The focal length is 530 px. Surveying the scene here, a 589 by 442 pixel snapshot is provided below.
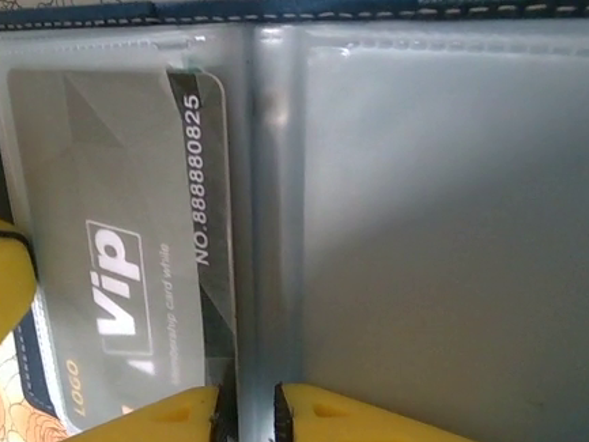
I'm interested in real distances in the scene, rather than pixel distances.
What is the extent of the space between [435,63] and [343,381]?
5.1 cm

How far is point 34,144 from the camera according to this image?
10.0cm

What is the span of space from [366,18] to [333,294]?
0.04m

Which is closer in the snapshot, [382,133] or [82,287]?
[382,133]

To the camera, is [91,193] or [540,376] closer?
[540,376]

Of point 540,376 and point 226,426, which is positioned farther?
point 226,426

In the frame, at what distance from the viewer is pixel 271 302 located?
89 millimetres

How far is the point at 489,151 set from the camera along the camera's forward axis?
0.226 ft

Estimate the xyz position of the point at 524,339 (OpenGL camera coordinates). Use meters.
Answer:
(0.030, -0.016, -0.074)

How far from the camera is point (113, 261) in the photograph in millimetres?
98

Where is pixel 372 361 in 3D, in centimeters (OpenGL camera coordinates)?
(1.2, -2.2, -8.5)

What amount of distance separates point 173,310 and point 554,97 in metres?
0.07

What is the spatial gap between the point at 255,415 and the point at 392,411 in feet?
0.08

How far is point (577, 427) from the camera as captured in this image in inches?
2.92

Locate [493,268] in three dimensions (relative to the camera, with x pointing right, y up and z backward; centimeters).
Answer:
(2.6, -0.6, -7.3)

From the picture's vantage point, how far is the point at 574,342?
0.233 feet

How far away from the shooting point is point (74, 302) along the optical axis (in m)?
0.11

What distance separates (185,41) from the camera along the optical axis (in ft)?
0.25

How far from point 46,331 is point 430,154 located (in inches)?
3.79

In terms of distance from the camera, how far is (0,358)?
5.93 inches

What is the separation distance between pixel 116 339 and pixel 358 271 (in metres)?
0.05
